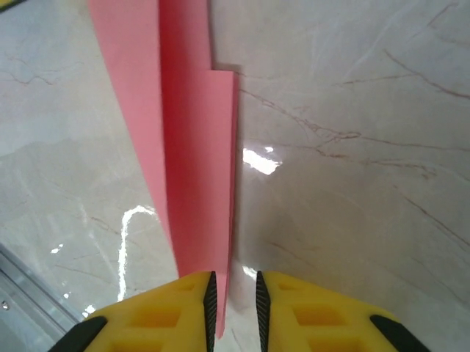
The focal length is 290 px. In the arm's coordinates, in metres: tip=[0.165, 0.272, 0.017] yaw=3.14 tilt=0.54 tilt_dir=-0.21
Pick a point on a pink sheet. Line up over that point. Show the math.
Pink sheet: pixel (178, 104)
Where the gripper would land: (251, 267)
Offset right in the picture ~ -0.023 m
Offset up in the picture ~ 0.055 m
Picture right, in the arm's axes = (cos(yaw), sin(yaw)) = (cos(3.14), sin(3.14)) = (-1.000, 0.002)
Picture up, in the arm's axes = (-sin(yaw), cos(yaw)) = (-0.002, -1.000)
Move = offset right * picture right + offset up * picture up = -0.023 * (-1.000, 0.002) + 0.055 * (-0.002, -1.000) = (0.023, -0.055) m
New position = tip + move = (0.165, 0.272) + (0.023, -0.055) = (0.188, 0.217) m
Distance to move = sqrt(0.023**2 + (-0.055)**2) = 0.060 m
Already lined up (within 0.02 m)? 0.060 >= 0.02, so no
